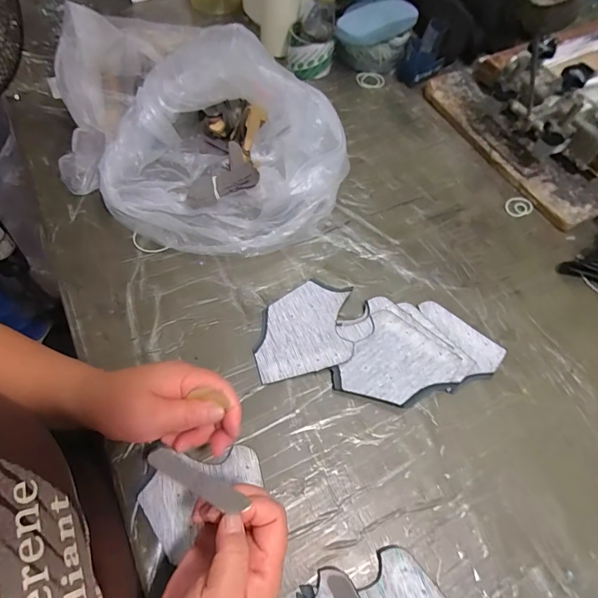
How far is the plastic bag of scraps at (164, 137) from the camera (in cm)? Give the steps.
Edge pixels: (59, 159), (348, 159)
Real size ≈ 37.3 cm
Size in the image = 348 - 59 = 289 px
Focal length ≈ 380 px
Depth = focal length * real size / size in the image = 380 * 37.3 / 289 = 49.0 cm
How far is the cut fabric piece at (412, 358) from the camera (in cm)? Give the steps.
Edge pixels: (370, 314), (473, 370)
Real size ≈ 13.0 cm
Size in the image = sqrt((473 - 370)^2 + (370 - 314)^2) = 117 px
Depth = focal length * real size / size in the image = 380 * 13.0 / 117 = 42.2 cm
